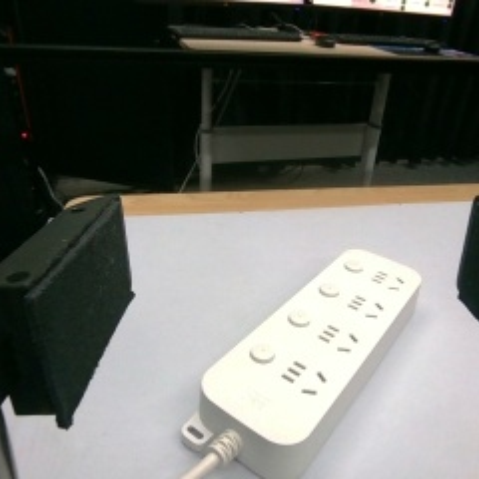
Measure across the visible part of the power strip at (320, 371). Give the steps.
Actual size ≈ 7.3 cm
Endpoints: (257, 328), (356, 396)
Apparent size = sqrt((356 - 257)^2 + (396 - 328)^2) = 120 px
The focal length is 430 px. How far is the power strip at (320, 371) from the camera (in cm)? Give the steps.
Depth = focal length * actual size / apparent size = 430 * 7.3 / 120 = 26.2 cm
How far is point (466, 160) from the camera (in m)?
2.93
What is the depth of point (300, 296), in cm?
31.8
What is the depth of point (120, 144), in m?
2.05
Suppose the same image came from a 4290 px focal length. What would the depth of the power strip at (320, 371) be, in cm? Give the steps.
Depth = focal length * actual size / apparent size = 4290 * 7.3 / 120 = 261.0 cm
